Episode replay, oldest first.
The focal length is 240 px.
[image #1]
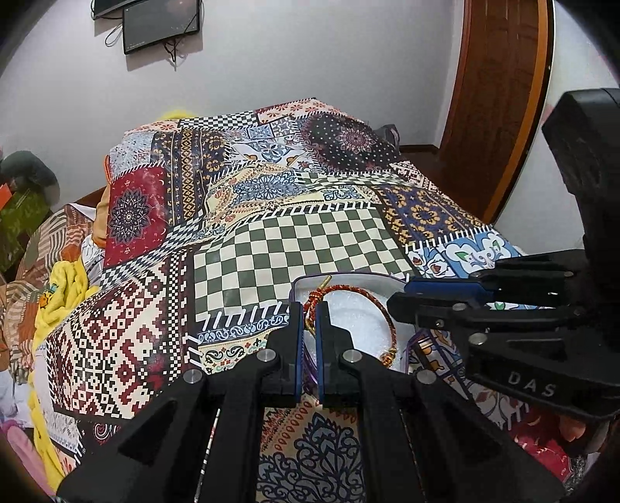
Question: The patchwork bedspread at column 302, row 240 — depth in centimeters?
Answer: 23.1cm

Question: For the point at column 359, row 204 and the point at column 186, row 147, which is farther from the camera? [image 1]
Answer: the point at column 186, row 147

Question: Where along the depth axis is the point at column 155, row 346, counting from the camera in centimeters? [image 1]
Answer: 15.6cm

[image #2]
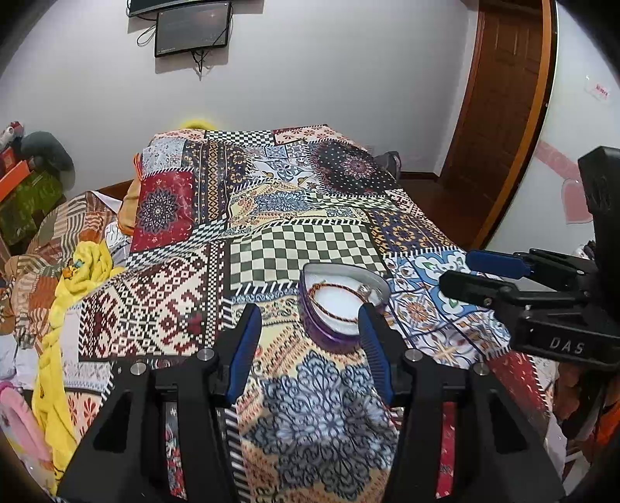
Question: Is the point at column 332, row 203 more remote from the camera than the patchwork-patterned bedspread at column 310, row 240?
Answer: yes

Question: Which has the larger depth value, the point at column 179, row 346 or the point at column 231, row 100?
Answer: the point at column 231, row 100

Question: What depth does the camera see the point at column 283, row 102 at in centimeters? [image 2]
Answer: 123.6cm

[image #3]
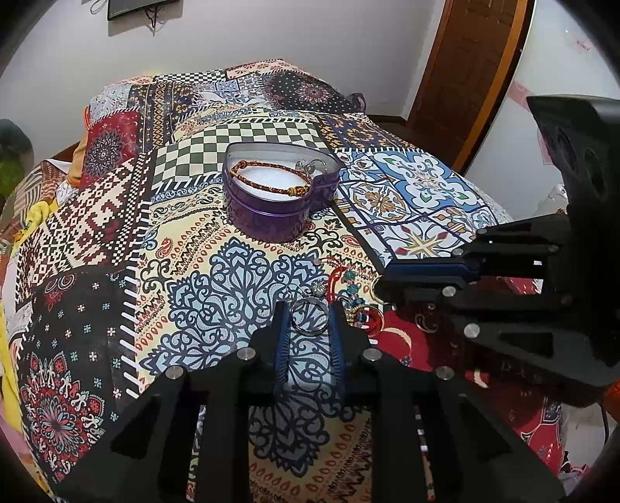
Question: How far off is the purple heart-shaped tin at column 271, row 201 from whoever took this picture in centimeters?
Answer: 14.3cm

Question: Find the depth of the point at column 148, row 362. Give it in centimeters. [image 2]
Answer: 17.2cm

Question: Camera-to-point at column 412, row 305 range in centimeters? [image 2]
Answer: 27.3cm

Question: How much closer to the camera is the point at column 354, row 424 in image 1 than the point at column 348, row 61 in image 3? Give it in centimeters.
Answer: 117.2cm

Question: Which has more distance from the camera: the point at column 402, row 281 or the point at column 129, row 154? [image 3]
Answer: the point at column 129, row 154

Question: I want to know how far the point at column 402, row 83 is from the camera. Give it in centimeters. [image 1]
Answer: 133.8cm

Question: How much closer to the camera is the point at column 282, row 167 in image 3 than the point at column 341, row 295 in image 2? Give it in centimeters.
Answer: 5.1cm

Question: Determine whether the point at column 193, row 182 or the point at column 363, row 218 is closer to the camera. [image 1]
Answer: the point at column 363, row 218

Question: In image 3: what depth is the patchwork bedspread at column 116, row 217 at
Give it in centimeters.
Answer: 17.0cm

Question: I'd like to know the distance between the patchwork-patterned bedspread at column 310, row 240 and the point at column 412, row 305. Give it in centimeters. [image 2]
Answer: 16.3cm

